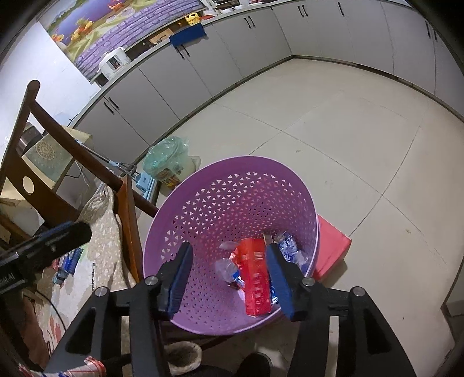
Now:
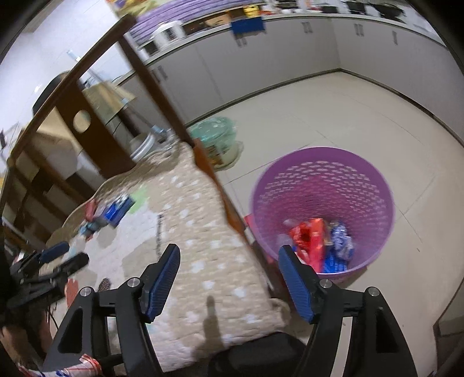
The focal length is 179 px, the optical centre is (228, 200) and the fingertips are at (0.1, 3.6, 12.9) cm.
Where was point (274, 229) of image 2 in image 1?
[210, 256]
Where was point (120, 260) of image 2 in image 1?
[77, 305]
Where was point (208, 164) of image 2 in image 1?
[126, 205]
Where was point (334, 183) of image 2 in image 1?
[260, 195]
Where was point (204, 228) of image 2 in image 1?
[111, 277]
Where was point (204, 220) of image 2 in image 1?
[111, 269]
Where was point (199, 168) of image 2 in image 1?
[114, 214]
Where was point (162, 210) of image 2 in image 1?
[94, 259]
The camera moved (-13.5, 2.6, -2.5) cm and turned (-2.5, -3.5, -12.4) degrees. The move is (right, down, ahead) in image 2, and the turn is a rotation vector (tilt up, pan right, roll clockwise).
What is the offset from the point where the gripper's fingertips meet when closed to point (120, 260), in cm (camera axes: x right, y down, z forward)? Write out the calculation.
Same point in image 1: (77, 305)
Lens distortion: too large to triangulate
Depth ~ 25.9 cm
Right of the camera ~ -18.9 cm
Down from the camera ~ 10.7 cm
Offset = (right, down, depth) - fingertips = (-18.9, 10.7, 25.9) - (0.1, 3.6, 12.9) = (-19.0, 7.1, 13.0) cm
Would closing now pinch that exact spot? no
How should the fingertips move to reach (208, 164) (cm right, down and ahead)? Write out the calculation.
Same point in image 1: (126, 205)
Lens distortion: too large to triangulate
Depth ~ 33.2 cm
Right of the camera ~ -3.9 cm
Down from the camera ~ -6.7 cm
Offset = (right, down, depth) - fingertips = (-3.9, -6.7, 33.2) - (0.1, 3.6, 12.9) = (-4.0, -10.3, 20.3) cm
Would closing now pinch that exact spot? no
